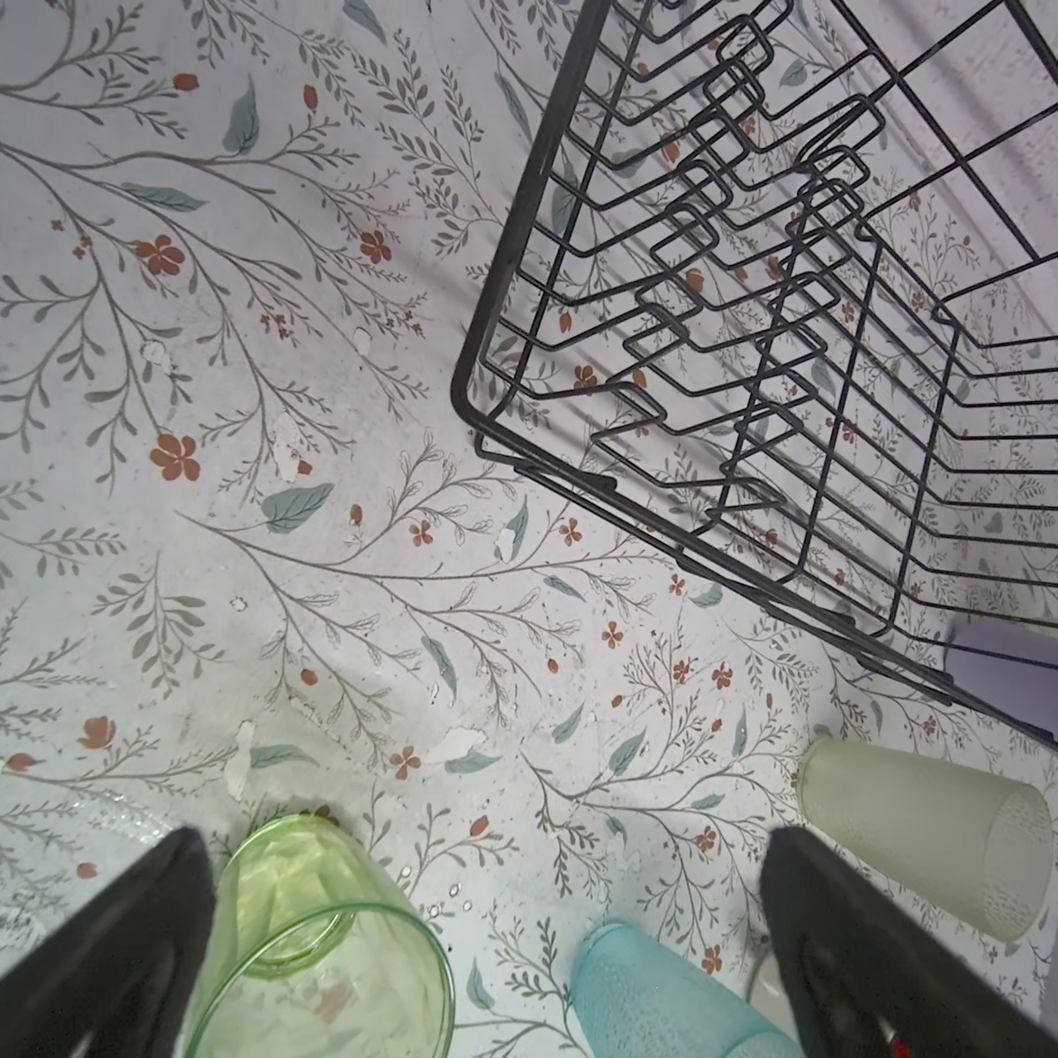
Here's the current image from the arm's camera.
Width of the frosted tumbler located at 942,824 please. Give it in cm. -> My estimate is 7.3cm.
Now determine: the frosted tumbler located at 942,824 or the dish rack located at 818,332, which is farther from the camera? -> The dish rack, I'd say.
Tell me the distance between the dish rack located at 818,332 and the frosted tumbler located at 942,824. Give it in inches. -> About 11.7in apart.
